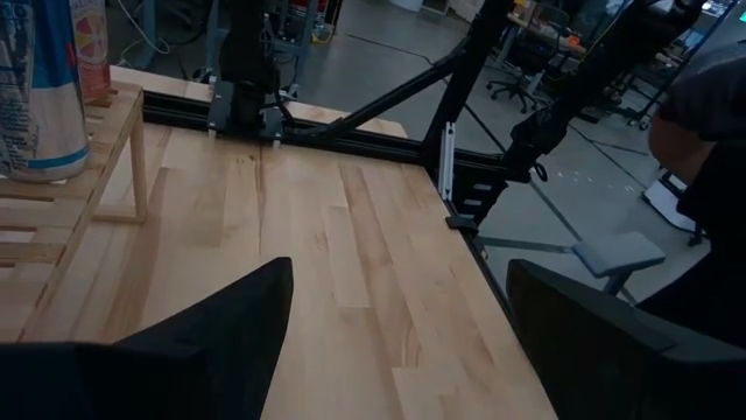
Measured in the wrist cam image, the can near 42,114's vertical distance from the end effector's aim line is 35 mm up.
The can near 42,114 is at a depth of 216 mm.
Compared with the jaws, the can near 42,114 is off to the left.
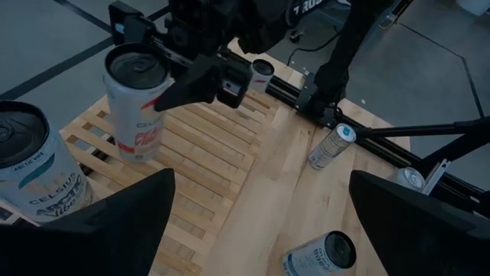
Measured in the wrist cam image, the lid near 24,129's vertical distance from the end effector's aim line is 5 mm up.
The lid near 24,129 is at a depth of 166 mm.
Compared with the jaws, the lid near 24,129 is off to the left.
